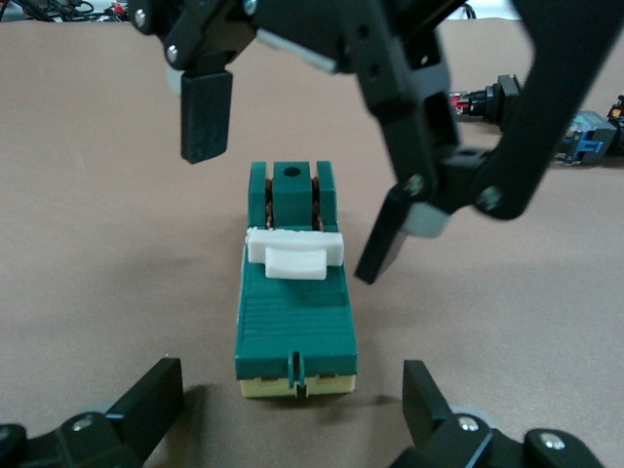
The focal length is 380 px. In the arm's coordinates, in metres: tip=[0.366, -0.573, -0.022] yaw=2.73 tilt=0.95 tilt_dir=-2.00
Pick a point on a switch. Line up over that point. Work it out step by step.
Switch: at (292, 293)
Spot straight below the gripper: (291, 381)
Error right in the picture: about 0.001 m
Error up in the picture: about 0.015 m
Picture right, in the arm's axes = (cos(yaw), sin(yaw)) = (cos(2.73), sin(2.73)) = (-0.916, 0.400)
Picture up, in the arm's axes = (-sin(yaw), cos(yaw)) = (-0.400, -0.916)
Move = error right * picture right + error up * picture up = 0.001 * (-0.916, 0.400) + 0.015 * (-0.400, -0.916) = (-0.007, -0.013) m
New position = tip + move = (0.366, -0.573) + (-0.007, -0.013) = (0.359, -0.586) m
Length of the move = sqrt((-0.007)^2 + (-0.013)^2) = 0.015 m
Lined up to begin with (within 0.02 m)? 0.015 < 0.02, so yes
